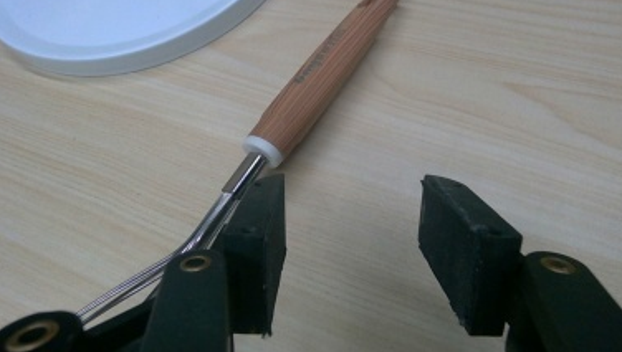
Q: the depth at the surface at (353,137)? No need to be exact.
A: ~17 cm
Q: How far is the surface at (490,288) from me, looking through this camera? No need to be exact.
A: ~7 cm
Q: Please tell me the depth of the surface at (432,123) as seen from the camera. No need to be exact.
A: ~16 cm
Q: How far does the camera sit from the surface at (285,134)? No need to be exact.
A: ~15 cm
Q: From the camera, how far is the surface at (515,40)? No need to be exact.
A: ~18 cm
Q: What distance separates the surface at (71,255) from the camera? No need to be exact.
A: ~16 cm
